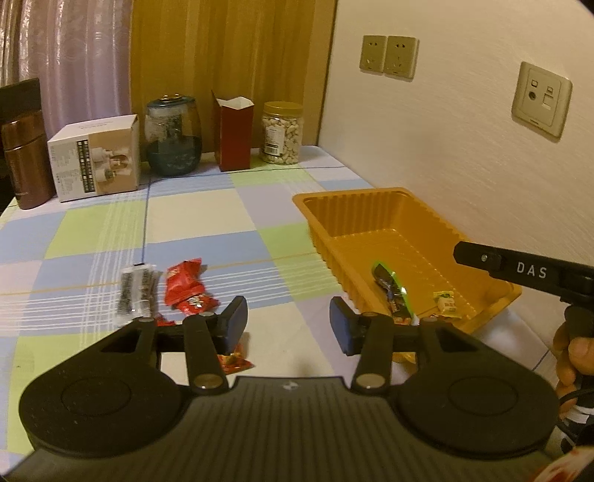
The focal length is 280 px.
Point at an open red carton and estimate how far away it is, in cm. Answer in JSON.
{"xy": [235, 134], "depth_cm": 54.1}
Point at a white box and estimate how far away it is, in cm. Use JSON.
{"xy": [97, 159], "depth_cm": 42.2}
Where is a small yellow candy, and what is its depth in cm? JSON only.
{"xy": [447, 303], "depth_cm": 30.4}
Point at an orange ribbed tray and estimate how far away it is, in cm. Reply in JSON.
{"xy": [370, 207], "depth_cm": 42.7}
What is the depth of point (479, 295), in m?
0.30
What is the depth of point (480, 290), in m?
0.30
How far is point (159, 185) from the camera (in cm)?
51.5
